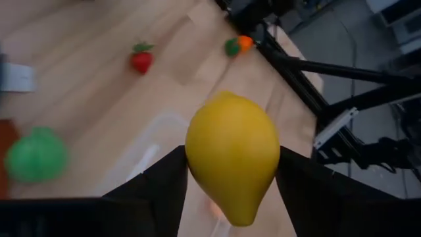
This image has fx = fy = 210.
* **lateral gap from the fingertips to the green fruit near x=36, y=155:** Left: 18.6 centimeters.
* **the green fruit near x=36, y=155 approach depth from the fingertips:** 8.9 centimeters.
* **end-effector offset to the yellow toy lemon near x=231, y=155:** Left: 0.2 centimeters, then up: 1.4 centimeters, then back: 2.2 centimeters.
